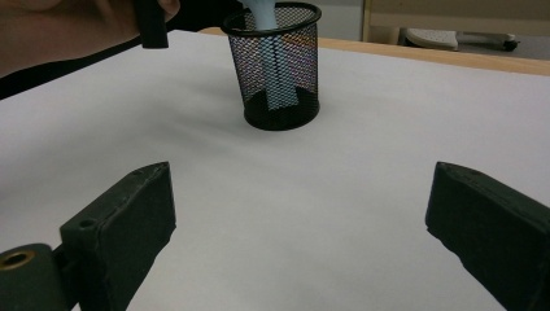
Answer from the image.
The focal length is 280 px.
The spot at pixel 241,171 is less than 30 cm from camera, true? Yep.
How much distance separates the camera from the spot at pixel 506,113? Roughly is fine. 26 cm.
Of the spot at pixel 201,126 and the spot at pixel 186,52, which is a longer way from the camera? The spot at pixel 186,52.
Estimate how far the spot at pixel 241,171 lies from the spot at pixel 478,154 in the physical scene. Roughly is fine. 19 cm.
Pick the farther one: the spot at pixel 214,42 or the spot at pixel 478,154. The spot at pixel 214,42.
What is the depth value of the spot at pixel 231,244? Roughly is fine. 19 cm.
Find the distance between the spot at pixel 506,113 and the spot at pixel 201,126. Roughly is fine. 30 cm.
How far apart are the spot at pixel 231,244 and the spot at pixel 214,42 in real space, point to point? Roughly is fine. 44 cm.
